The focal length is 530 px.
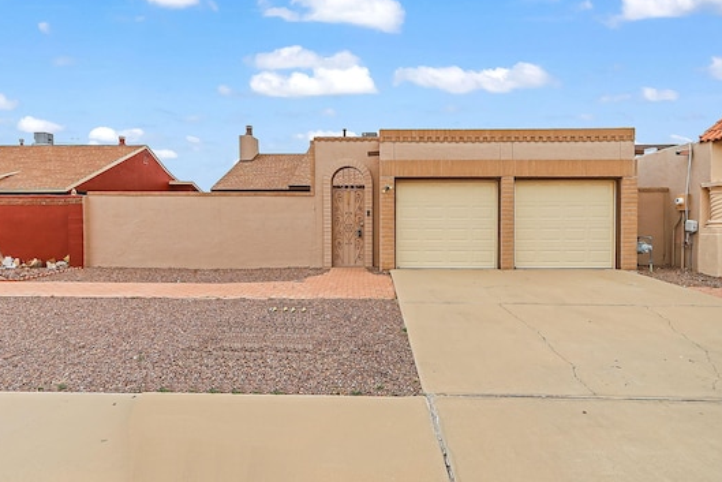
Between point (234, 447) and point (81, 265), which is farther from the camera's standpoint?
point (81, 265)

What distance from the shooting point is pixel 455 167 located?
13.5m

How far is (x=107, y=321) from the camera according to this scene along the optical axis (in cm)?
791

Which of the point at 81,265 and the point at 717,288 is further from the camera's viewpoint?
the point at 81,265

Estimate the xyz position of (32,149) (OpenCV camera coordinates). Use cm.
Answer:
(-1673, -467, 2719)

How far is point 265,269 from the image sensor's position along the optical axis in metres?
14.6

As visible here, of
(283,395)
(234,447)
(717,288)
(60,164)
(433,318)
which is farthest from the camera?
(60,164)

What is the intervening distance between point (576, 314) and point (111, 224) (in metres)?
12.4

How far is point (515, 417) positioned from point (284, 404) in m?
1.97

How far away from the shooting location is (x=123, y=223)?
14904mm

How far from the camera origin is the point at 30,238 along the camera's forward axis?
15011 millimetres

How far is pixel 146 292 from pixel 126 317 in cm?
268

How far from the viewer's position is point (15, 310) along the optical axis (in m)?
8.81

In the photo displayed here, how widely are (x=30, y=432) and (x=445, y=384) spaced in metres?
3.53

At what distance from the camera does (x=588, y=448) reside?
3876 millimetres

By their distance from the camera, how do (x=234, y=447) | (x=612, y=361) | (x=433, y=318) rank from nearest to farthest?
(x=234, y=447) → (x=612, y=361) → (x=433, y=318)

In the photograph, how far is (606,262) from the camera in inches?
538

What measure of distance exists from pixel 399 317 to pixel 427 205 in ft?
20.2

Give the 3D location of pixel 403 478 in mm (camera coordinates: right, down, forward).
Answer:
(279, 1554, 3495)

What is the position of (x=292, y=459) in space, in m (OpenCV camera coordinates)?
(-0.47, 1.52, 3.73)

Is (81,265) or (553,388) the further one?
(81,265)

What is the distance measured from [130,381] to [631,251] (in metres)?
12.4

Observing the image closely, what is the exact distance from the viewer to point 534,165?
1343cm
